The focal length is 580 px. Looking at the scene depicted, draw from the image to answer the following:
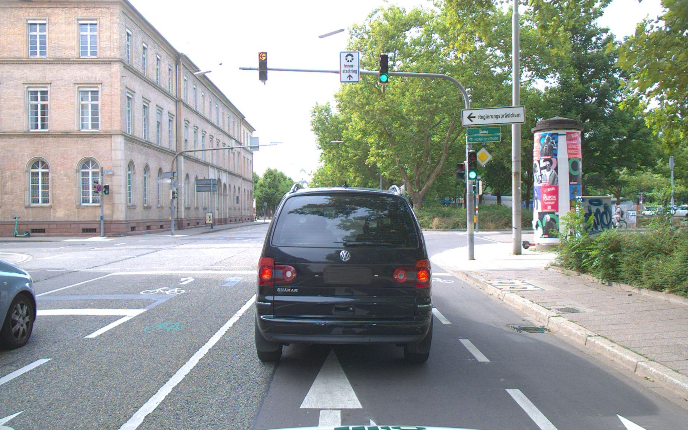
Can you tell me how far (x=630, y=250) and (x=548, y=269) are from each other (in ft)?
10.3

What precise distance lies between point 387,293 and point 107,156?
33.4 meters

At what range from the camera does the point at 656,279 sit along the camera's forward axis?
9.14m

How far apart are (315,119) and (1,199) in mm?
33485

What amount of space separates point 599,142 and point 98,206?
32.3 meters

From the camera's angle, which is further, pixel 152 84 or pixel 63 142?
pixel 152 84

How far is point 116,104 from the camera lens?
34.7 m

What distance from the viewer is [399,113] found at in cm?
4630

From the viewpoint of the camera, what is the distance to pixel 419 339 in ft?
16.7

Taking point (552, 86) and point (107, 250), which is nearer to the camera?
point (107, 250)

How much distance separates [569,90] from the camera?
1560 inches

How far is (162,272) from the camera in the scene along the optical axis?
1427 cm

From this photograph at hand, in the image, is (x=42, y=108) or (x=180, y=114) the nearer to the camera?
(x=42, y=108)

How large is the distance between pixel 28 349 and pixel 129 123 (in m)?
33.4

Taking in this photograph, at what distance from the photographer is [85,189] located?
35.3m

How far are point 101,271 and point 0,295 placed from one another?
954cm

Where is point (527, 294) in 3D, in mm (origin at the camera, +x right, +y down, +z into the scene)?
(3110, 1372, 10103)

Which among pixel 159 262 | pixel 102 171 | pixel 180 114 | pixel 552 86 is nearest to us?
pixel 159 262

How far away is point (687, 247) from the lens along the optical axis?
8.21m

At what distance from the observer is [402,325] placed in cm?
523

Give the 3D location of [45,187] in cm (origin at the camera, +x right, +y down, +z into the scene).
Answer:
(-1854, -136, 3526)

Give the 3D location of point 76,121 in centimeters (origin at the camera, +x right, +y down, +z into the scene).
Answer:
(-1646, -517, 3480)

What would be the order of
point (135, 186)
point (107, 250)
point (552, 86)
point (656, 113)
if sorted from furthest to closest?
1. point (552, 86)
2. point (135, 186)
3. point (107, 250)
4. point (656, 113)
